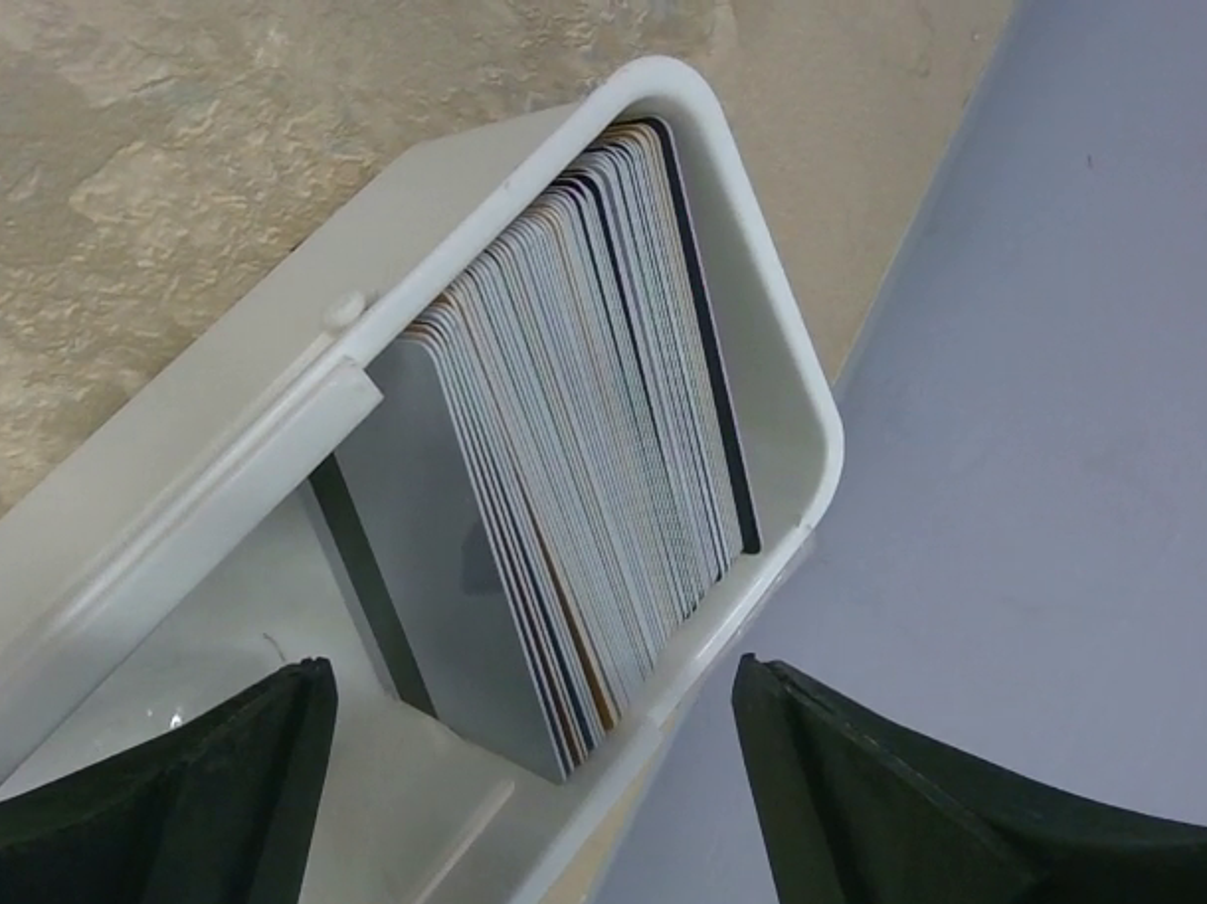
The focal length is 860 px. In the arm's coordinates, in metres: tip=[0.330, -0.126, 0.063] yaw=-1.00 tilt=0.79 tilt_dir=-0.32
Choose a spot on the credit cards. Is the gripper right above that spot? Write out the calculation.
Credit cards: pixel (584, 475)
Going straight down, the gripper lands at: (533, 695)
Error right in the picture ≈ 0.007 m
Error up in the picture ≈ 0.038 m
Picture right, in the arm's axes = (cos(yaw), sin(yaw)) = (cos(-1.00), sin(-1.00)) = (0.540, -0.841)
Picture up, in the arm's axes = (-sin(yaw), cos(yaw)) = (0.841, 0.540)
Move = error right · picture right + error up · picture up = 0.007 · (0.540, -0.841) + 0.038 · (0.841, 0.540) = (0.036, 0.015) m
Target = tip + move = (0.330, -0.126) + (0.036, 0.015) = (0.366, -0.111) m
Distance to move = √(0.036² + 0.015²) = 0.039 m
Lined up (within 0.02 m)? 0.039 ≥ 0.02, so no
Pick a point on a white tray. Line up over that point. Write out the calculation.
White tray: pixel (188, 495)
Going straight down, the gripper lands at: (533, 695)
Error right in the picture ≈ -0.053 m
Error up in the picture ≈ 0.046 m
Picture right, in the arm's axes = (cos(yaw), sin(yaw)) = (cos(-1.00), sin(-1.00)) = (0.540, -0.841)
Picture up, in the arm's axes = (-sin(yaw), cos(yaw)) = (0.841, 0.540)
Move = error right · picture right + error up · picture up = -0.053 · (0.540, -0.841) + 0.046 · (0.841, 0.540) = (0.010, 0.069) m
Target = tip + move = (0.330, -0.126) + (0.010, 0.069) = (0.340, -0.057) m
Distance to move = √(0.010² + 0.069²) = 0.070 m
Lined up to begin with (within 0.02 m)? 0.070 ≥ 0.02, so no
